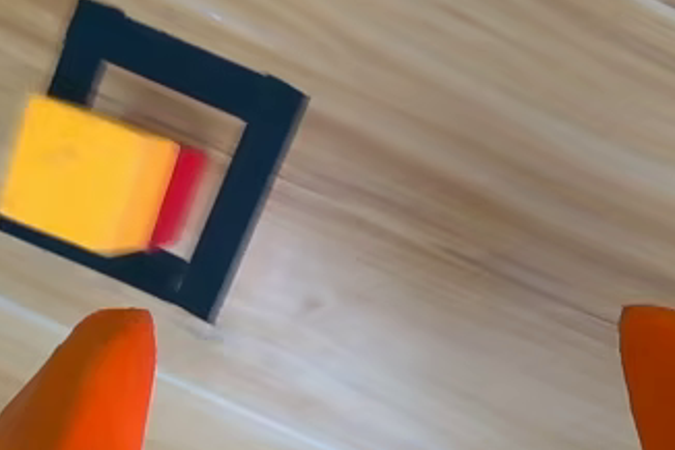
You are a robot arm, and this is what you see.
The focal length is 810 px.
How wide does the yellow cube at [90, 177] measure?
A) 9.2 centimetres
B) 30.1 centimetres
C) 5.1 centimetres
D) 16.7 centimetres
C) 5.1 centimetres
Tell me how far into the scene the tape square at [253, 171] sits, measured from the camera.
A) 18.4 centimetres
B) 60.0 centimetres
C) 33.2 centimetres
C) 33.2 centimetres
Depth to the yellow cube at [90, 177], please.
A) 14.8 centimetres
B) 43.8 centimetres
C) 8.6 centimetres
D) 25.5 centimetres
D) 25.5 centimetres
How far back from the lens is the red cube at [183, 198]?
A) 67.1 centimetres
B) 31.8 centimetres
B) 31.8 centimetres
